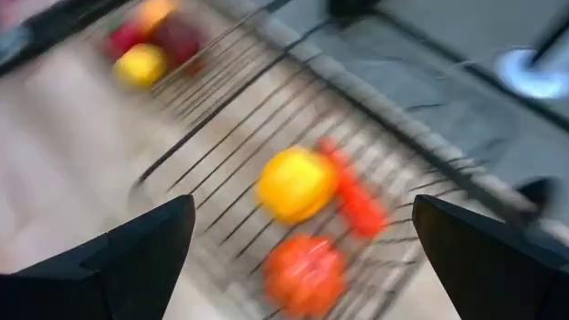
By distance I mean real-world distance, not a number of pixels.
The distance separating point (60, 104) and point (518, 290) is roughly 58.1cm.
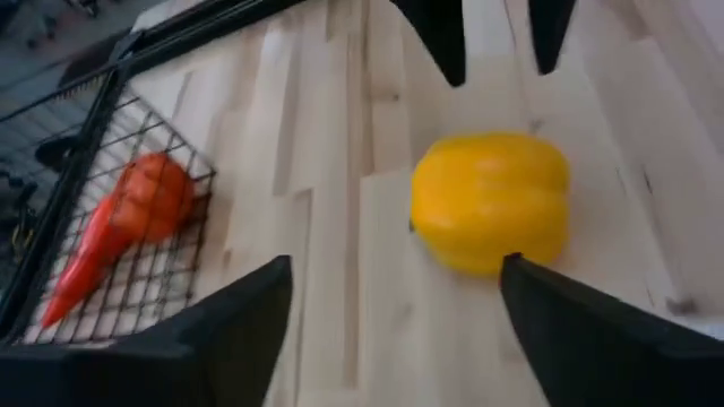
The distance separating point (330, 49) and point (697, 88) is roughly 30.9cm.
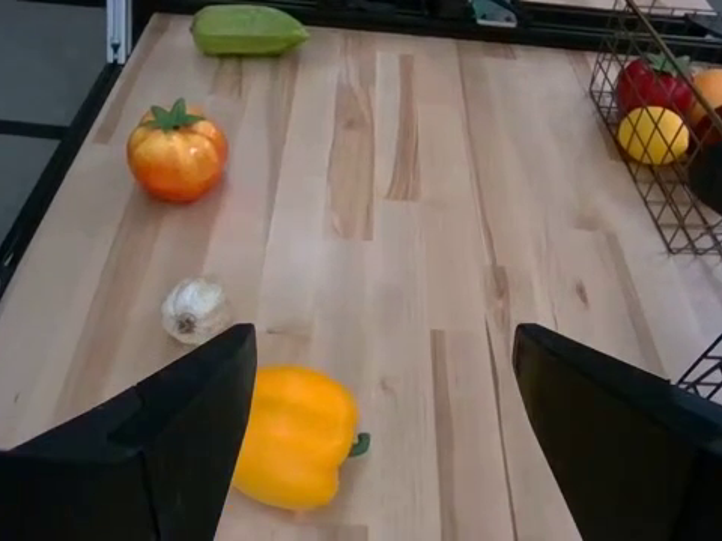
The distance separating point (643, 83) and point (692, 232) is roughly 15.9cm.
